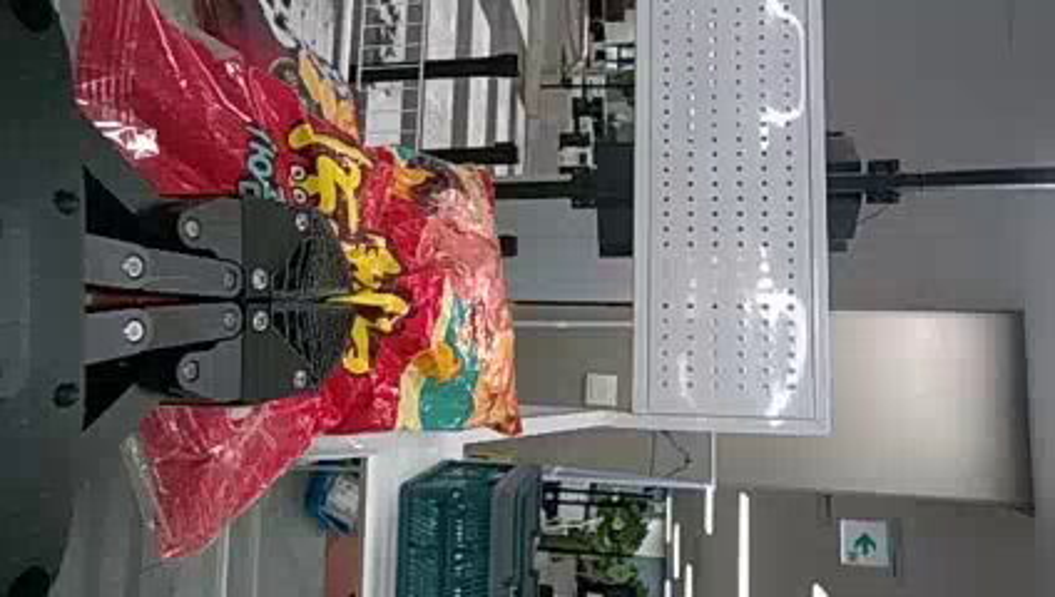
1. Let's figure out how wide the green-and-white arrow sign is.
0.8 feet
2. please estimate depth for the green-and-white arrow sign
9.2 feet
